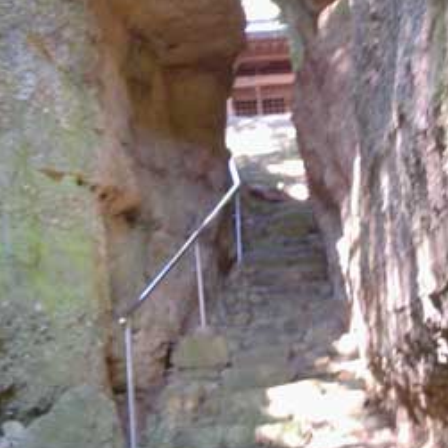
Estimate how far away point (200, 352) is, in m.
5.691
